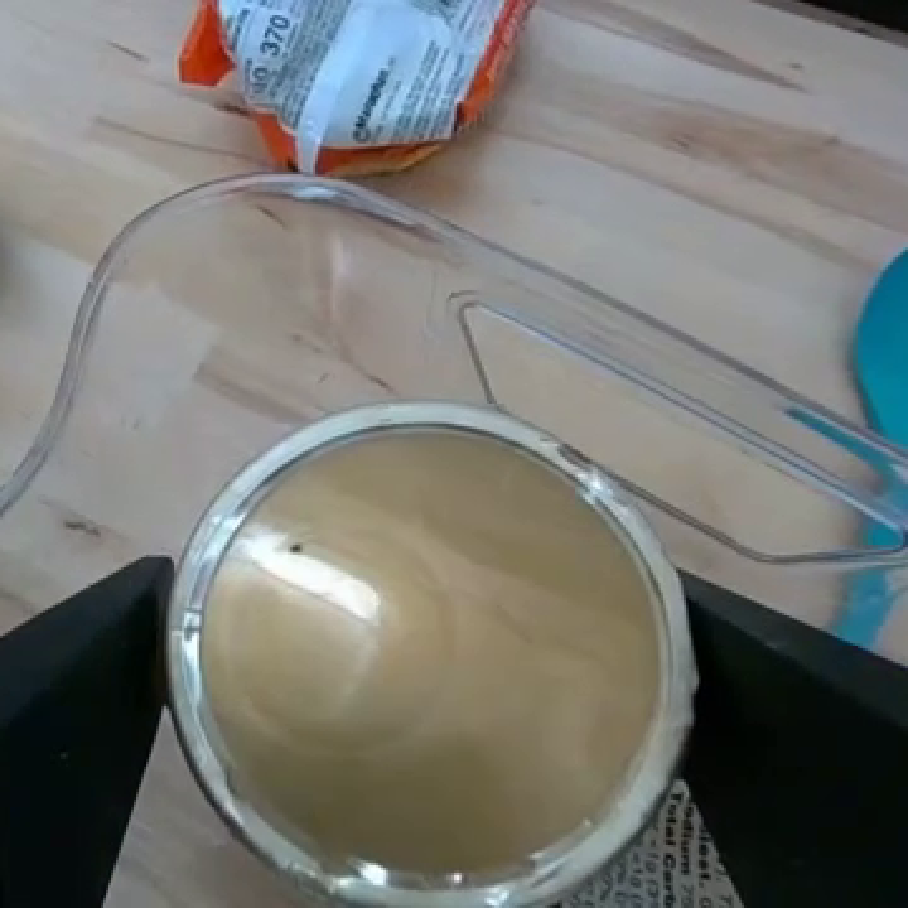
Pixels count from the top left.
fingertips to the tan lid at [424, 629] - 1.0 inches
